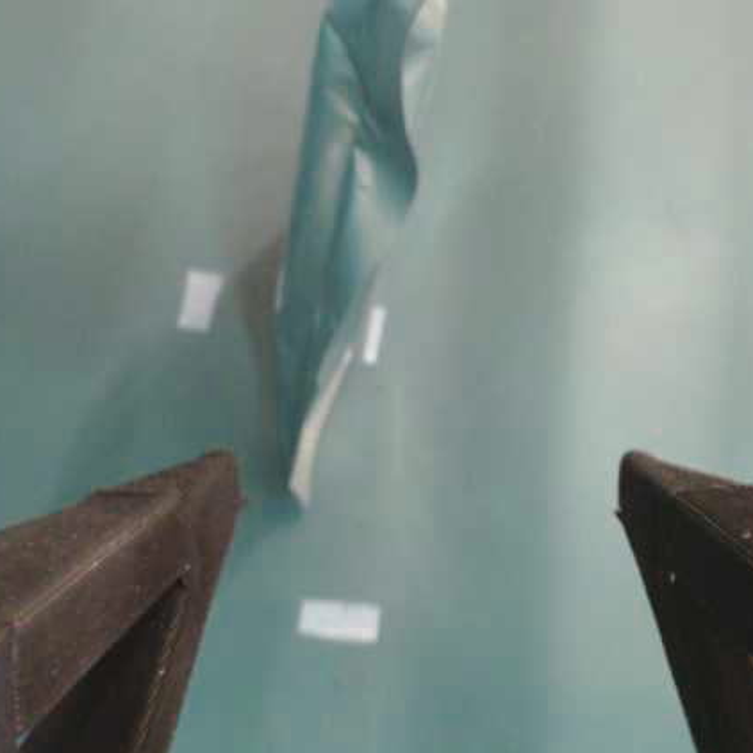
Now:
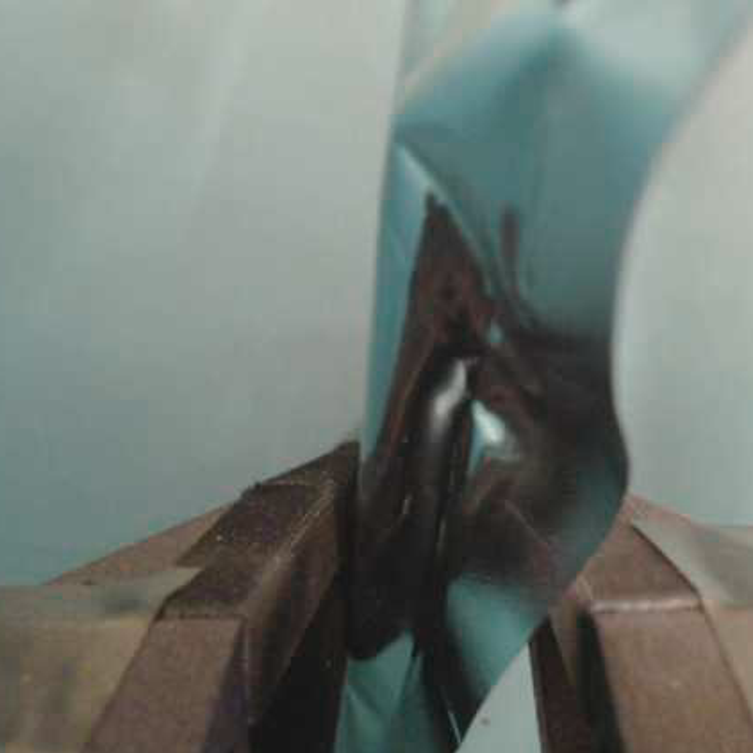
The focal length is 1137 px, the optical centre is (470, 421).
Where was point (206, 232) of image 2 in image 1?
[237, 165]
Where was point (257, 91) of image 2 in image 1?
[266, 75]
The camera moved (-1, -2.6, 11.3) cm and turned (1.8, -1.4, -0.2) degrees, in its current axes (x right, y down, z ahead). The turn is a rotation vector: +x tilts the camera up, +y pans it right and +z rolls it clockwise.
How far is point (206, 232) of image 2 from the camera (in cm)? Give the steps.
Same point in image 1: (237, 165)
Lens distortion: small
Without the rotation = (237, 165) rotated by (-1.8, 1.4, 0.2) degrees = (268, 203)
Disparity in x = 268 − 206 = 62 px
Pixels from centre = 268 − 470 = -202 px
Depth = (focal length × move right − pixels from centre × move ahead) ÷ disparity = (1137 × (-1) − (-202) × 11.3) ÷ 62 = (-1137 − (-2282.6)) ÷ 62 = 1145.6 ÷ 62 = 18.5 cm
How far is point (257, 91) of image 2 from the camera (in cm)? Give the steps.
Same point in image 1: (266, 75)
Lens distortion: small
Without the rotation = (266, 75) rotated by (-1.8, 1.4, 0.2) degrees = (297, 114)
Disparity in x = 297 − 257 = 40 px
Pixels from centre = 297 − 470 = -173 px
Depth = (focal length × move right − pixels from centre × move ahead) ÷ disparity = (1137 × (-1) − (-173) × 11.3) ÷ 40 = (-1137 − (-1954.9)) ÷ 40 = 817.9 ÷ 40 = 20.4 cm
